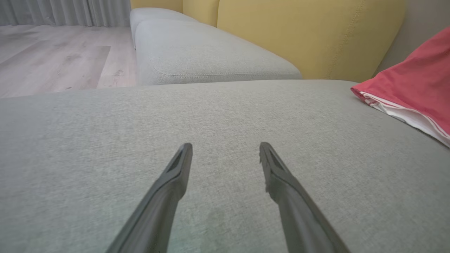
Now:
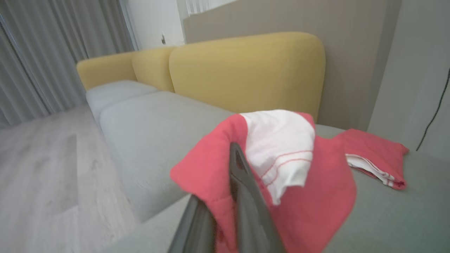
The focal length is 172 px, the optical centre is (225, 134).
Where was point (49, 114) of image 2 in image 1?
[92, 25]
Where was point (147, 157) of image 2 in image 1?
[170, 50]
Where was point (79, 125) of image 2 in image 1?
[116, 41]
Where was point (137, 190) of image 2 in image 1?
[150, 73]
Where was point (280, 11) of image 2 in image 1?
out of view
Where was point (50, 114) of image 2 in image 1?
[93, 25]
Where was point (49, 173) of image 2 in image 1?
[76, 67]
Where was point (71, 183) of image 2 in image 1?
[93, 80]
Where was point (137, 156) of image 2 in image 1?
[160, 49]
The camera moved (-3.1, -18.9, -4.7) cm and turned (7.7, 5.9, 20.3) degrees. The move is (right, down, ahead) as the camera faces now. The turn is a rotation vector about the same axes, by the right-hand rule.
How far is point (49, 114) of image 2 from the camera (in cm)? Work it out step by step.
In image 1: (92, 25)
Lens distortion: too large to triangulate
Depth by eye ≈ 254.4 cm
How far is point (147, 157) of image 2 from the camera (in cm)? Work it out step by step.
In image 1: (170, 50)
Lens distortion: small
Corrected for the turn = (170, 50) rotated by (-7.7, -5.9, -20.3) degrees = (131, 100)
Disparity in y = 100 − 157 = -57 px
Pixels from centre = 100 − 134 = -34 px
Depth = (focal length × move down − pixels from centre × move ahead) / disparity = (172 × (-18.9) − (-34) × (-4.7)) / (-57) = (-3250.8 − 159.8) / (-57) = -3410.6 / (-57) = 59.8 cm
